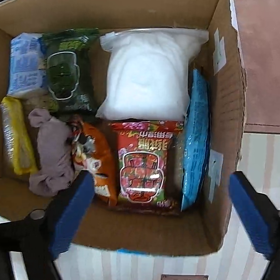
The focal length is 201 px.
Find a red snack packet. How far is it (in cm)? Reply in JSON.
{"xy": [144, 158], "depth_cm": 20.0}
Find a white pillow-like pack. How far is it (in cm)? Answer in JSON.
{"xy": [148, 70], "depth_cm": 18.7}
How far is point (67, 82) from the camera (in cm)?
20.9
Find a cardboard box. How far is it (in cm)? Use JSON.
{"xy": [230, 68], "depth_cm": 15.7}
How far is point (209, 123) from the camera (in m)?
0.209
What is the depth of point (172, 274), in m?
0.226
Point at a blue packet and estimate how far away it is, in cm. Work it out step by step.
Location: (196, 136)
Edge pixels: (194, 203), (199, 70)
Apparent size = sqrt((199 - 194)**2 + (203 - 70)**2) = 133 px
Real size ~ 14.3 cm
Depth = focal length * real size / apparent size = 201 * 14.3 / 133 = 21.6 cm
